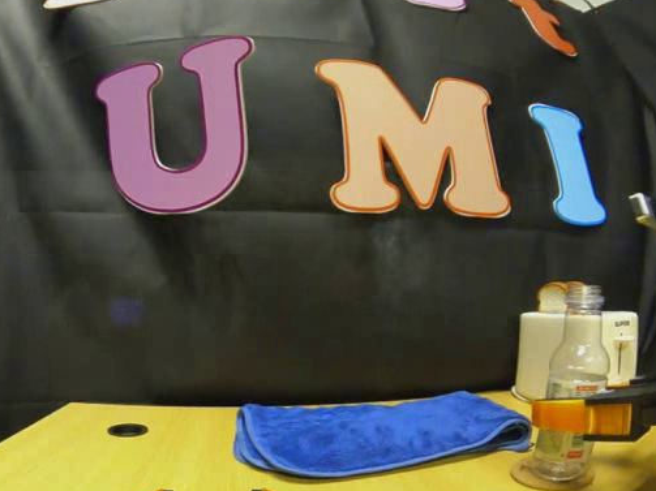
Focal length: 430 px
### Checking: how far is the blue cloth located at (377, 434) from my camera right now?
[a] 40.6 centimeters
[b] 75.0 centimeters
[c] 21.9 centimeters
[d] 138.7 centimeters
a

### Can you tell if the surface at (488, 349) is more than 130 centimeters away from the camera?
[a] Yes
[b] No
b

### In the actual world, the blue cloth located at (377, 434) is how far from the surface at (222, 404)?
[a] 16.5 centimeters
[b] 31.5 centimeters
b

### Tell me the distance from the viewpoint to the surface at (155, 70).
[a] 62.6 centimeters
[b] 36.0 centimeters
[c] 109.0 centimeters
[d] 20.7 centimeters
a

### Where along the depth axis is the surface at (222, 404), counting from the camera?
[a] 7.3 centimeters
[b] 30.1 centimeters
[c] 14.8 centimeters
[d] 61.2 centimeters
d

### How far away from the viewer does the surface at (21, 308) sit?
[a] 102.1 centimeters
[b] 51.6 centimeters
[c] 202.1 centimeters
b

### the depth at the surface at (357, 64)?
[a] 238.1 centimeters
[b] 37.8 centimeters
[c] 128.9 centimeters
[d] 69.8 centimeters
d

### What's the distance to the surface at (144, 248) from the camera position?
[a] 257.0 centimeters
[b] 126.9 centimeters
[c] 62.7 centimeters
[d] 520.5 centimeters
c

